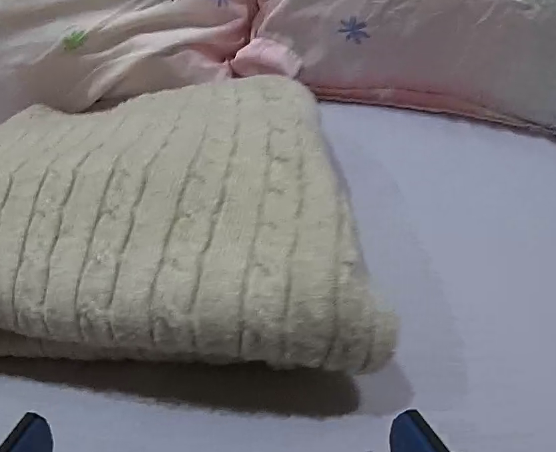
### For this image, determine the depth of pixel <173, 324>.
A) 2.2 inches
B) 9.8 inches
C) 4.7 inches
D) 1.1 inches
C

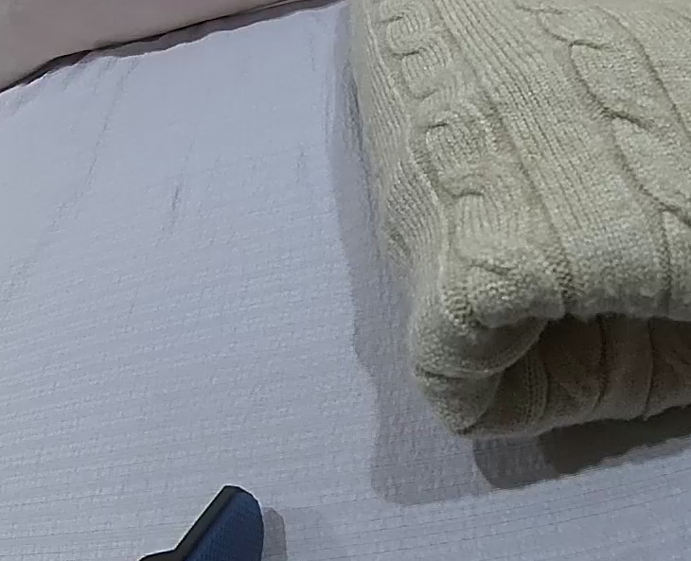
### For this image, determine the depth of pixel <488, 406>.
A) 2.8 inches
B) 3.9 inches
B

